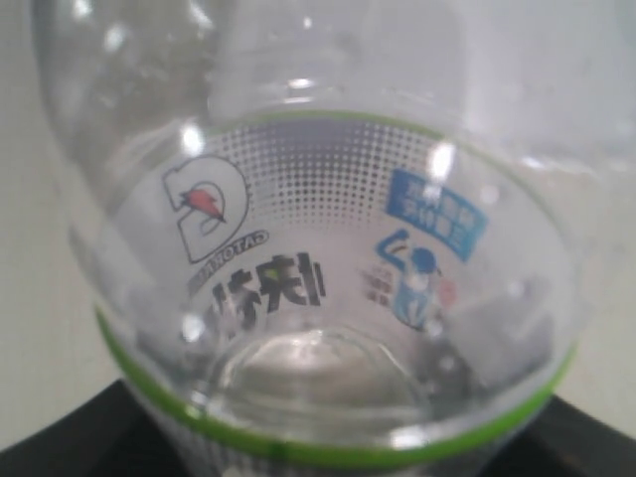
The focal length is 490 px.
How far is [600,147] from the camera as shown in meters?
0.261

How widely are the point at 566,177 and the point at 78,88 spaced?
0.271 metres

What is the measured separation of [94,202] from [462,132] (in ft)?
0.641

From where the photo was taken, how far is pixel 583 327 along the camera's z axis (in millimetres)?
216

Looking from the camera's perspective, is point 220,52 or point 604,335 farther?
point 220,52

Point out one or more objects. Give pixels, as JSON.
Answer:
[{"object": "bottle", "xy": [319, 257]}]

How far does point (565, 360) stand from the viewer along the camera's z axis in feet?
0.689

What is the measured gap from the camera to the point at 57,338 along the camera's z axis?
0.211 metres

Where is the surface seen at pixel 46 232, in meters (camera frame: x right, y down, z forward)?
(-0.128, 0.006, 0.235)

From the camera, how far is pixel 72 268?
226 mm

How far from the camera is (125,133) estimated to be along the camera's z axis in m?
0.268

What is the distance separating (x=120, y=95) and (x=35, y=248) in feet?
0.326

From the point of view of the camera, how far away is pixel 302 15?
30.4 centimetres

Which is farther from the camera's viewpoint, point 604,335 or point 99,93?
point 99,93

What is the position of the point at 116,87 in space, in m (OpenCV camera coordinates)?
(-0.114, -0.076, 0.282)

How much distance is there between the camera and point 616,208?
245 mm

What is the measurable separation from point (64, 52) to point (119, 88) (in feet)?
0.149
